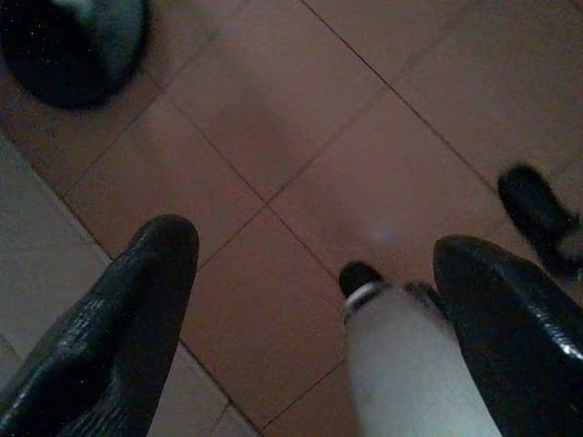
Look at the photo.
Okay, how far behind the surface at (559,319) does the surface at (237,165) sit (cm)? 60.0 centimetres, approximately.
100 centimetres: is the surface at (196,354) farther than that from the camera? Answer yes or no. No
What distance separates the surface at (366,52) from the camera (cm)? 61.6 centimetres from the camera.
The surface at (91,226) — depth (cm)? That's 70.4 centimetres.
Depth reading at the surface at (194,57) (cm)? Maybe 66.7 centimetres.
